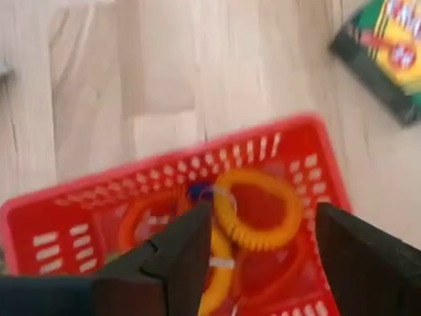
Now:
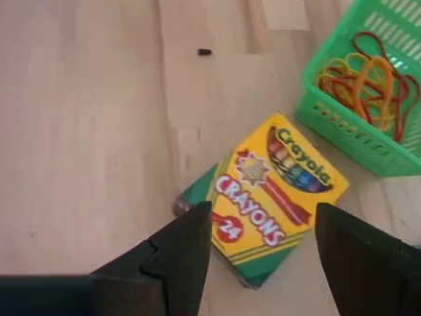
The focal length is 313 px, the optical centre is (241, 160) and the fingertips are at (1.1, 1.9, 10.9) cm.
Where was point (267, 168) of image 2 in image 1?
out of view
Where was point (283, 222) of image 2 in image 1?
out of view
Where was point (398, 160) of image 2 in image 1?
out of view
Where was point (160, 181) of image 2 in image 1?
[313, 18]
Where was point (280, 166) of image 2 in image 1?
out of view
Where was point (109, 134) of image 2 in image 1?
out of view
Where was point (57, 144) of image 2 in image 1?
out of view
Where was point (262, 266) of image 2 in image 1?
out of view
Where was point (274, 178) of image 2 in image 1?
out of view
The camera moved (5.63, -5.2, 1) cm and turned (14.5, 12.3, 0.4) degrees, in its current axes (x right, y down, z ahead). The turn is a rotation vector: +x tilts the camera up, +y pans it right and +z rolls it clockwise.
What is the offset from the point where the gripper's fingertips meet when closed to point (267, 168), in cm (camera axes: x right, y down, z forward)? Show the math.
Same point in image 1: out of view, so can't triangulate
Depth by eye ≈ 20.5 cm
Right of the camera = (x - centre x) * depth / focal length = (267 - 241) * 20.5 / 313 = 1.7 cm
Down from the camera = (y - centre y) * depth / focal length = (168 - 160) * 20.5 / 313 = 0.5 cm
Offset = (right, down, depth) - fingertips = (1.7, 0.5, 20.5) - (1.1, 1.9, 10.9) = (0.6, -1.4, 9.6) cm
Between the fingers? no
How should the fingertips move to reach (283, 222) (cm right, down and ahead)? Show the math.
Same point in image 1: out of view, so can't triangulate
Depth by eye ≈ 19.5 cm
Right of the camera = (x - centre x) * depth / focal length = (283 - 241) * 19.5 / 313 = 2.6 cm
Down from the camera = (y - centre y) * depth / focal length = (222 - 160) * 19.5 / 313 = 3.9 cm
Offset = (right, down, depth) - fingertips = (2.6, 3.9, 19.5) - (1.1, 1.9, 10.9) = (1.5, 2.0, 8.6) cm
Between the fingers? no
